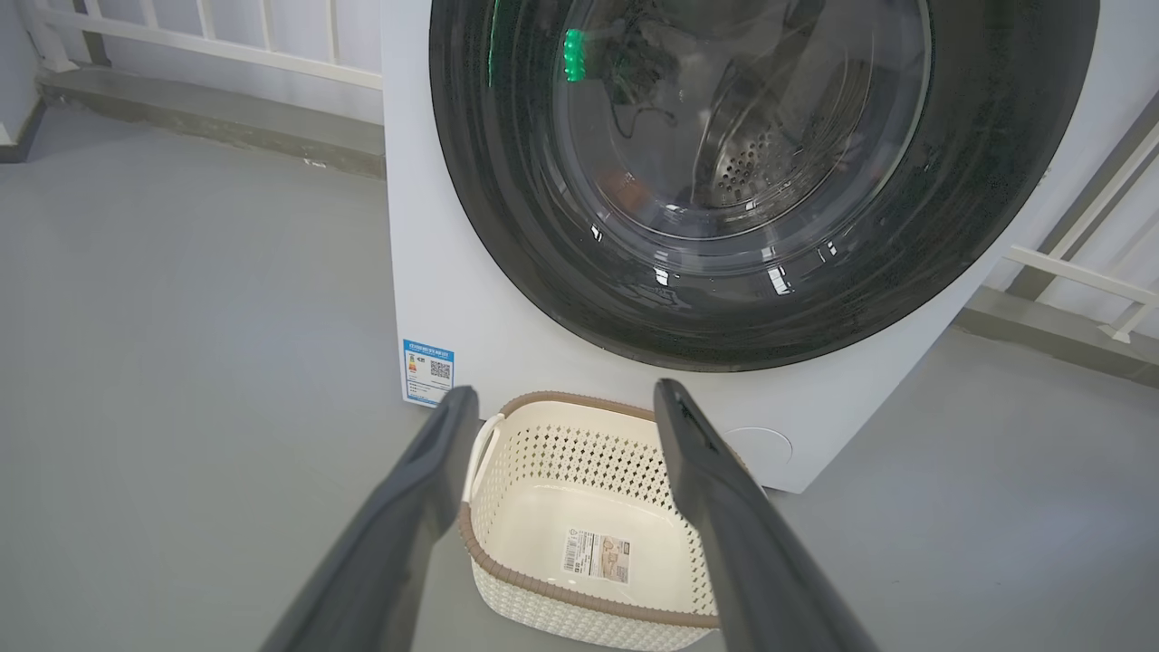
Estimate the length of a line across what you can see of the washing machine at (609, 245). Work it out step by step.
Physical span ≈ 60.5 cm
Edge pixels: (391, 245), (1009, 245)
Apparent span = 1009 − 391 = 618 px
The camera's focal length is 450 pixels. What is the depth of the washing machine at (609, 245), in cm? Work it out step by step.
Depth = focal length × physical span / apparent span = 450 × 60.5 / 618 = 44.1 cm
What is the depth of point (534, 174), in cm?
40.5
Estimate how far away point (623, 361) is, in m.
0.526
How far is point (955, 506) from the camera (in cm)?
68.9
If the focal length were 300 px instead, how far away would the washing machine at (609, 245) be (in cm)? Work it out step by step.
Depth = focal length × physical span / apparent span = 300 × 60.5 / 618 = 29.4 cm
